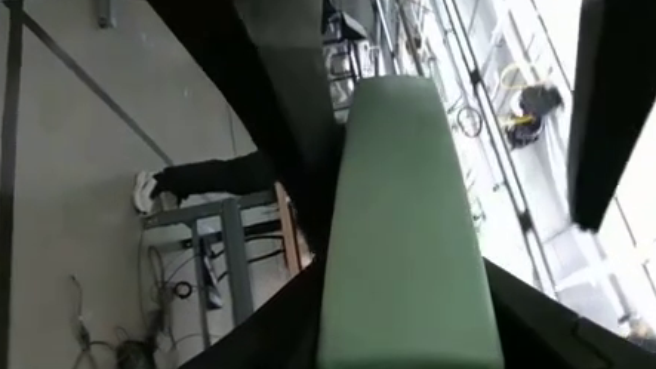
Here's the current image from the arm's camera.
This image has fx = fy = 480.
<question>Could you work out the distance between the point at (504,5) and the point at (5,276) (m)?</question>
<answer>Roughly 4.26 m in a straight line.</answer>
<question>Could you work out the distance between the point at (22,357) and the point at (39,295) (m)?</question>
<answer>Roughly 0.23 m in a straight line.</answer>
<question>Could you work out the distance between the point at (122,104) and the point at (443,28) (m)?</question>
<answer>Roughly 3.24 m in a straight line.</answer>
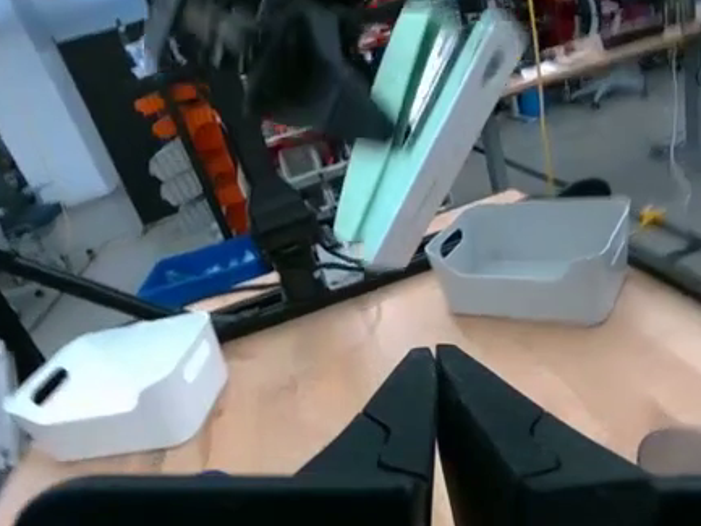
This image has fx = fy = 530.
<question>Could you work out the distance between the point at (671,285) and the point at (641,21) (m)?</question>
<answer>Roughly 2.46 m in a straight line.</answer>
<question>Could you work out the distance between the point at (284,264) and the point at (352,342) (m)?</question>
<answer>Roughly 0.15 m in a straight line.</answer>
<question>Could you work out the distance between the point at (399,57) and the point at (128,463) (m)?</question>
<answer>Roughly 0.48 m in a straight line.</answer>
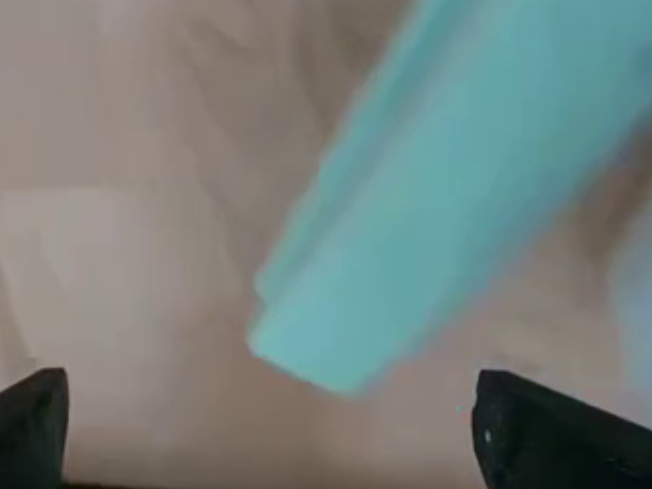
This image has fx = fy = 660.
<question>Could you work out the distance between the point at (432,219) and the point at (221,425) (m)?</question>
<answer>Roughly 0.12 m in a straight line.</answer>
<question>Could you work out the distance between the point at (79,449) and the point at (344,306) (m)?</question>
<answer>Roughly 0.14 m in a straight line.</answer>
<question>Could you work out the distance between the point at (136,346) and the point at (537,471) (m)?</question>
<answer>Roughly 0.13 m in a straight line.</answer>
